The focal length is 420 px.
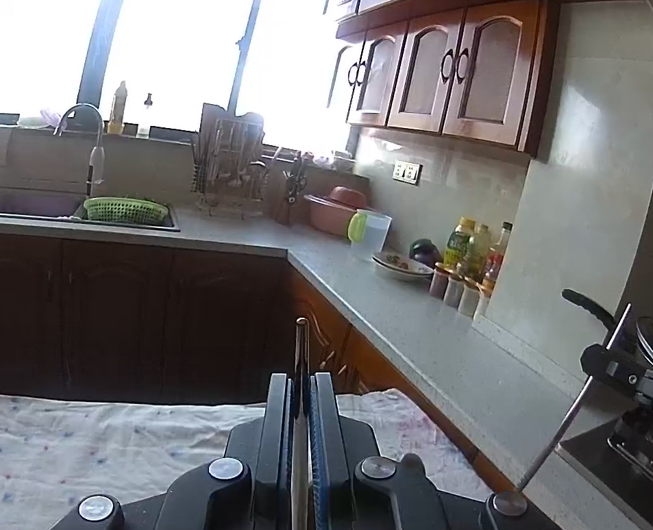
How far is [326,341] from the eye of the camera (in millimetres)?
1093

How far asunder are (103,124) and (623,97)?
1.65 m

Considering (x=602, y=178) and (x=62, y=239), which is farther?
(x=62, y=239)

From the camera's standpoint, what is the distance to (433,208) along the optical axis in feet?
5.24

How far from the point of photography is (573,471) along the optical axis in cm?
51.0

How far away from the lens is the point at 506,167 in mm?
1281

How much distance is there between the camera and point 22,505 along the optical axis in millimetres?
306

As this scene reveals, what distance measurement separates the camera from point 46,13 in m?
1.33

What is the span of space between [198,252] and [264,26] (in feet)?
4.03

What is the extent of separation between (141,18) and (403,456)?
1.94m

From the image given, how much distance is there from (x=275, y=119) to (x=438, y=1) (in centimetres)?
105.8

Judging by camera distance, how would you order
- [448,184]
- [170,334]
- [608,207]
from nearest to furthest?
[608,207]
[170,334]
[448,184]

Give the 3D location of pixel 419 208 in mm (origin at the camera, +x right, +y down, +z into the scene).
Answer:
(377, -228, 1668)

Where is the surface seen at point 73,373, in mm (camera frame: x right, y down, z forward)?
(-839, 359, 1190)

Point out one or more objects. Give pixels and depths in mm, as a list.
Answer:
- bottles (462,242): 1329 mm
- counter (432,331): 948 mm

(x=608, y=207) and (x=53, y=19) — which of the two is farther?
(x=53, y=19)

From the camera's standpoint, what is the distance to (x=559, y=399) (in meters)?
0.73

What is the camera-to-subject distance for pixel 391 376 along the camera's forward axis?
821 millimetres
